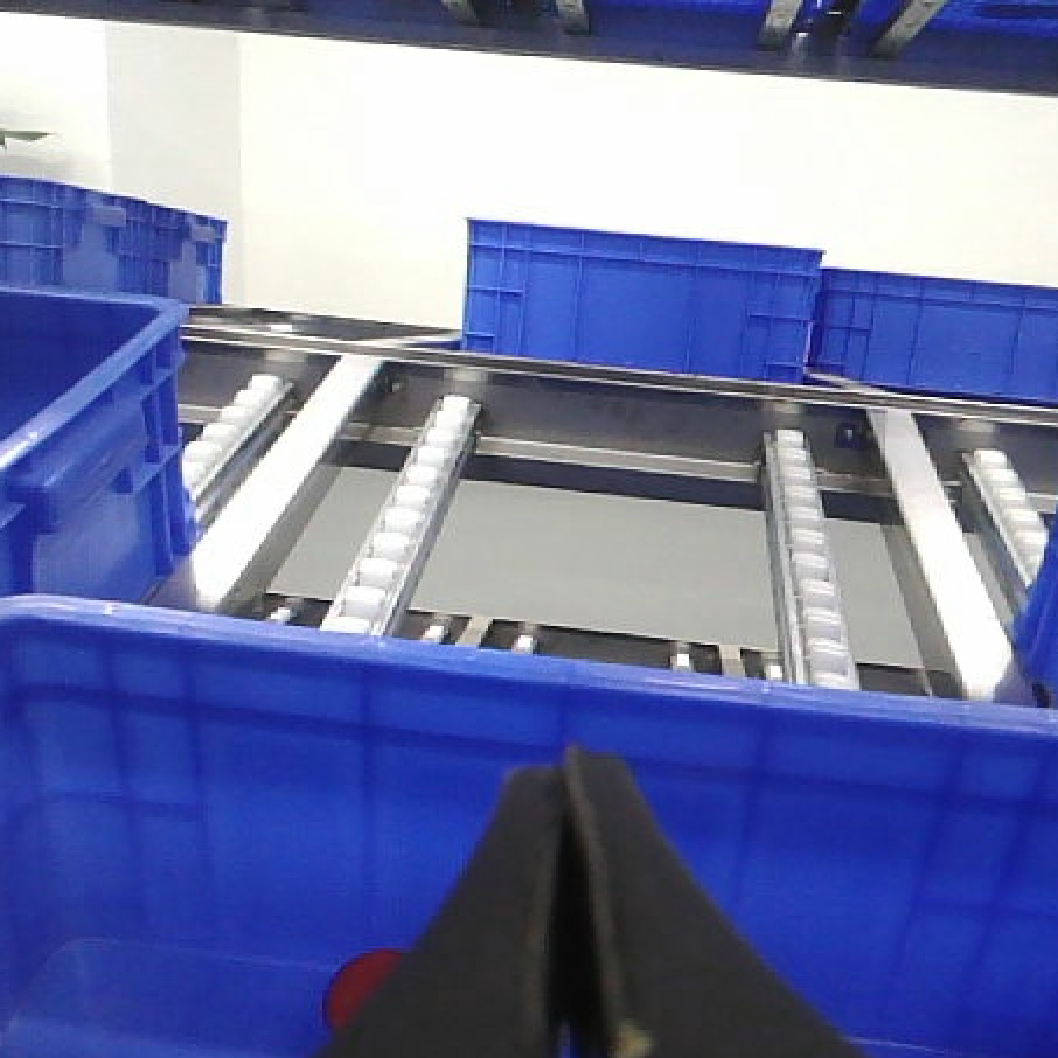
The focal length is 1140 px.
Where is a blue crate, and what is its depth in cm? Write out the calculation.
Position in the image: (678, 304)
Edges: (467, 286), (811, 317)
Apparent size = √((811 - 467)² + (317 - 286)²) = 345 px
Actual size ≈ 37.6 cm
Depth = focal length × actual size / apparent size = 1140 × 37.6 / 345 = 124.2 cm
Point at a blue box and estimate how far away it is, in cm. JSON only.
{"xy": [15, 444], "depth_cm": 50.0}
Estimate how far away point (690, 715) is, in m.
0.382
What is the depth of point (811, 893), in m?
0.412
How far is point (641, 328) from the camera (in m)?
1.257
